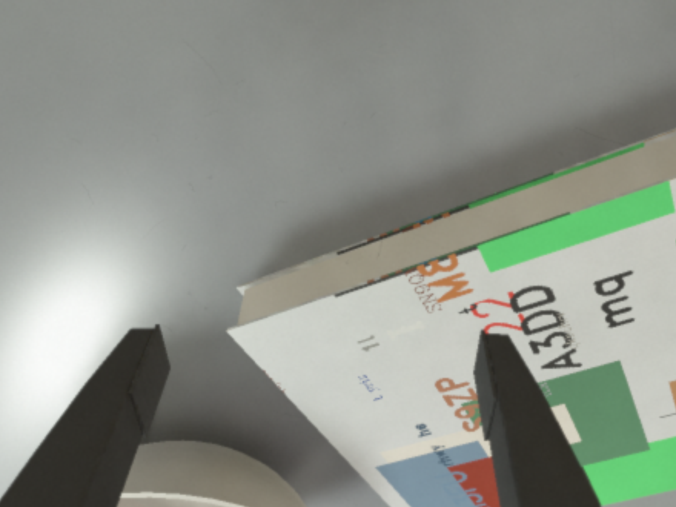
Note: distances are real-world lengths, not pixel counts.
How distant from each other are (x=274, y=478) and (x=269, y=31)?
0.16 meters

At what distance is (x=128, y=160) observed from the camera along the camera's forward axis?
165 mm

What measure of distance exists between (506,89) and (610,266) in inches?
2.16

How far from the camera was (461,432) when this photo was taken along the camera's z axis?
212 mm

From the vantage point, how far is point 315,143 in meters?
0.16

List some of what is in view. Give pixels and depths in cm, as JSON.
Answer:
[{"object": "book", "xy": [616, 309], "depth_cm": 17.0}]

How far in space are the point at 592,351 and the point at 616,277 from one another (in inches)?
1.20

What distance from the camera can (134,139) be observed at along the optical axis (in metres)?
0.16

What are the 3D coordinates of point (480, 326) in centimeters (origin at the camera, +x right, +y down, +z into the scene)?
(4.1, 2.1, 17.6)

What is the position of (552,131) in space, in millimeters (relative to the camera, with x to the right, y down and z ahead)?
(55, -31, 153)

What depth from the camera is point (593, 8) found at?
13.2 centimetres

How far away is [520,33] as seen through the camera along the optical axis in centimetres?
13.7

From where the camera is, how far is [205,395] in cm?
23.3

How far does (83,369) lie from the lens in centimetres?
22.5
